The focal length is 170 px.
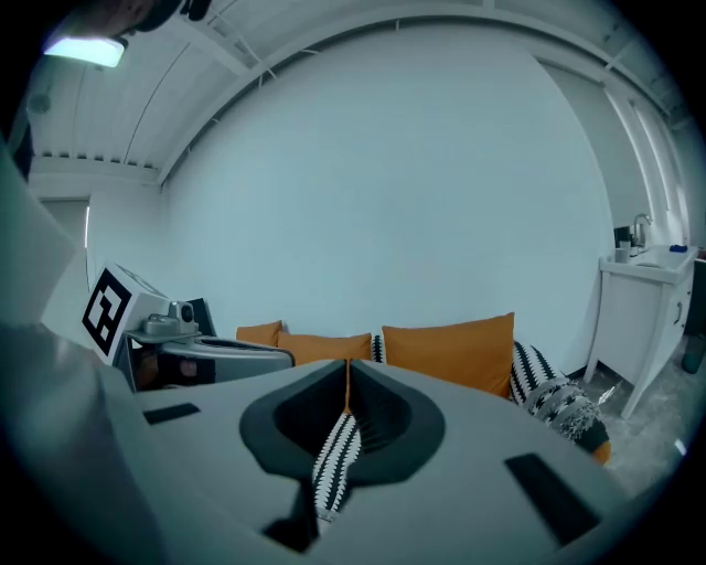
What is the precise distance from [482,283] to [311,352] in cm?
85.2

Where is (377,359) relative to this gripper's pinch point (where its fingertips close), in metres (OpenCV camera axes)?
(0.148, 0.321, 0.633)

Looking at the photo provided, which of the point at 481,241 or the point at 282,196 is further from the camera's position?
the point at 282,196

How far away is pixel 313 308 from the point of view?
0.898m

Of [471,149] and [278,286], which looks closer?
[471,149]

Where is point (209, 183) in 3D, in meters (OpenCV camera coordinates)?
(-1.255, -0.876, 1.106)

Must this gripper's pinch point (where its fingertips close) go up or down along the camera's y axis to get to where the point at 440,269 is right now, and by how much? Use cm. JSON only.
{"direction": "up", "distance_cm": 10.1}

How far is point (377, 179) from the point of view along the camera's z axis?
714 millimetres

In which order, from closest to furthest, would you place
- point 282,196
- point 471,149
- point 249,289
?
point 471,149 < point 282,196 < point 249,289

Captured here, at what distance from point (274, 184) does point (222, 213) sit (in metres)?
0.569

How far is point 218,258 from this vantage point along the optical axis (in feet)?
3.704

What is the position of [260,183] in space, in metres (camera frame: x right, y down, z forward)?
(-0.571, -0.635, 0.923)

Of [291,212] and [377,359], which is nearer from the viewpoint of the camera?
[377,359]

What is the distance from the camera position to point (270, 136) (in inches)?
33.72

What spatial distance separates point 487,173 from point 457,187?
17.4cm

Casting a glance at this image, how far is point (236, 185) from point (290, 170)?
512 mm

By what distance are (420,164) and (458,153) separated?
7.71 inches

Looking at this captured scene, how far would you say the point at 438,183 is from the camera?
634 mm

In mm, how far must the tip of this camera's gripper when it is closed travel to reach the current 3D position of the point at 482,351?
656

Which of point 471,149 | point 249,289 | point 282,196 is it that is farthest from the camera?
point 249,289

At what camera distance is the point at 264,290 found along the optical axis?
3.276 ft

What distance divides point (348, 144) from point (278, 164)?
0.455 metres

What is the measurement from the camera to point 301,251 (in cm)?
88.2

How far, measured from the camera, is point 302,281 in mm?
901

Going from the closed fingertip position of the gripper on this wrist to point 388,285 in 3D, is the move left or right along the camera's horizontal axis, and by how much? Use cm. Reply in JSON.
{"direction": "right", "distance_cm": 19.8}

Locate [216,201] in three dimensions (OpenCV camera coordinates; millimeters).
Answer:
(-1088, -657, 1085)

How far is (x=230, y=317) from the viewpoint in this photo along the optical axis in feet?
3.773
